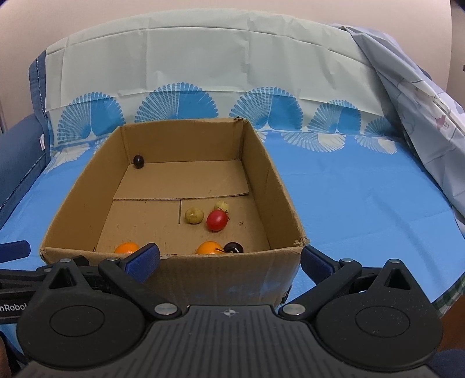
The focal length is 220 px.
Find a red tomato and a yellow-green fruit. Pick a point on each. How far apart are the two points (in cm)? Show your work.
Red tomato: at (217, 219), depth ~ 32.4 cm
Yellow-green fruit: at (194, 215), depth ~ 34.2 cm
Offset across the image ~ 3.8 cm
Depth offset = 34.2 - 32.4 = 1.8 cm
Distance = sqrt(offset across the image**2 + depth offset**2) = sqrt(3.8**2 + 1.8**2) = 4.2 cm
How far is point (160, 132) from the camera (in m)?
0.445
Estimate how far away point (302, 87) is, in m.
0.664
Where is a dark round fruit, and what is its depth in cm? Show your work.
Position in the image: (233, 247)
Opposite edges: (224, 247), (242, 247)
Size in pixels = 242 - 224 = 18 px
Real size ~ 2.5 cm
Depth = focal length * real size / size in pixels = 220 * 2.5 / 18 = 30.6 cm
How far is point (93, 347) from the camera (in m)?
0.035
